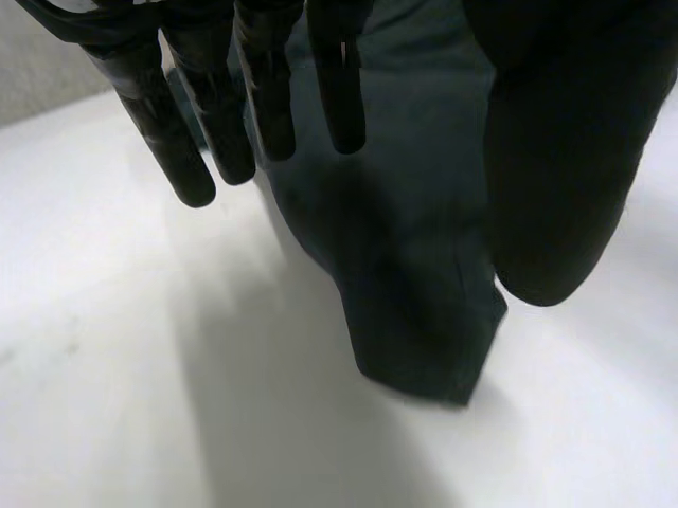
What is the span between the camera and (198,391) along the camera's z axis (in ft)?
0.771

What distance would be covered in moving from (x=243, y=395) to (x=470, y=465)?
0.123 metres

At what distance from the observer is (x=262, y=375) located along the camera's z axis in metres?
0.239

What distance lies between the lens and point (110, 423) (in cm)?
23.1

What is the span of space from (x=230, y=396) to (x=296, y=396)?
0.037 meters

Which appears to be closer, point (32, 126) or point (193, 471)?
point (193, 471)

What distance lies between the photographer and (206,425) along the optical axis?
0.734ft

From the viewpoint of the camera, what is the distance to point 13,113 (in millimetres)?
620

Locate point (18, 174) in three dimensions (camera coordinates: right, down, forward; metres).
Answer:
(-0.308, -0.080, 0.394)

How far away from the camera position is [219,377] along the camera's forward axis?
239 millimetres

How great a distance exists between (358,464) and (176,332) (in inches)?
5.41

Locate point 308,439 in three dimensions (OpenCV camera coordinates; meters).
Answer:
(-0.016, 0.094, 0.214)

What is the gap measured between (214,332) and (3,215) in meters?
0.236

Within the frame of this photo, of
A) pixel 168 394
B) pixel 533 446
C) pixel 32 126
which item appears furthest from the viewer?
pixel 32 126

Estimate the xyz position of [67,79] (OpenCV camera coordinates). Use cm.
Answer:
(-41.5, -27.1, 62.7)

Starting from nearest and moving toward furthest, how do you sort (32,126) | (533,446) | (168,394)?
(533,446), (168,394), (32,126)

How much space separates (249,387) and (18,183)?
32.0 cm

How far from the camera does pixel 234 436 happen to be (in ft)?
0.719

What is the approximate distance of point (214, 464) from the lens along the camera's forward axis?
210 mm

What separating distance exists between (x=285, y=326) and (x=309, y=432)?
0.067 m

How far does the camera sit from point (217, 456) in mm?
212

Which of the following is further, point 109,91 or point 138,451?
point 109,91
